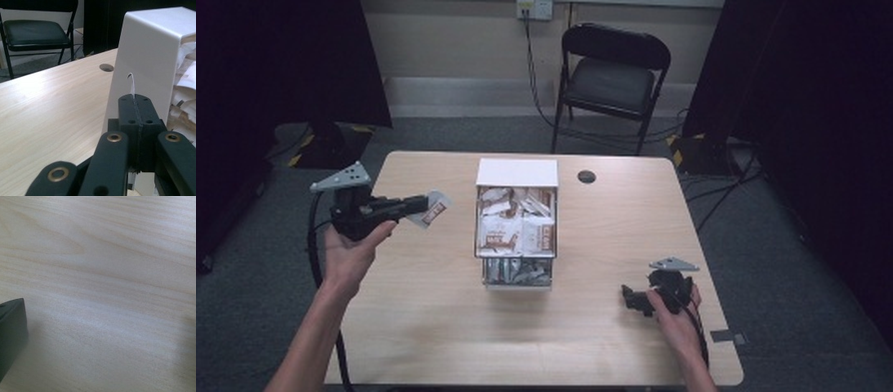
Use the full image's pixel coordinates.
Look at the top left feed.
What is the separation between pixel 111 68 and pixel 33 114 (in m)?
0.288

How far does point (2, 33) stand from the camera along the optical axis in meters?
1.119

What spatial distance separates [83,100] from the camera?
1.456 ft

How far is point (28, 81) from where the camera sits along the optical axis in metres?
0.470

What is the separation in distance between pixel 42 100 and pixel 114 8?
1.359 meters

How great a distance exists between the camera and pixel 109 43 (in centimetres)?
174.8

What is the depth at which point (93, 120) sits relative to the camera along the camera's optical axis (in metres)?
0.398

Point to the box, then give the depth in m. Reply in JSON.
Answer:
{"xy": [151, 53], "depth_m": 0.171}

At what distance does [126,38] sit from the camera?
185 mm

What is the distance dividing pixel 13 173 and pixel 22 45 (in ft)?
3.299

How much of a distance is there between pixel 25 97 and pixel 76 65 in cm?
19.5

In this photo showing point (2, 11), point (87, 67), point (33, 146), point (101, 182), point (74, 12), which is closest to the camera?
point (101, 182)

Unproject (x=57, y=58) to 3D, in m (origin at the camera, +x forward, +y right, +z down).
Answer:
(1.827, -0.400, -0.397)

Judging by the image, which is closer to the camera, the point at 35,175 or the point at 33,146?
the point at 35,175

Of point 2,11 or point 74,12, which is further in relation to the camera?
point 2,11

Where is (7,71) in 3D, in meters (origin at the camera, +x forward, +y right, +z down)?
(1.564, -0.757, -0.223)

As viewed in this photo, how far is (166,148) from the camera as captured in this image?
0.064 m

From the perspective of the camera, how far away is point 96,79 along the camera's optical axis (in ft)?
1.701
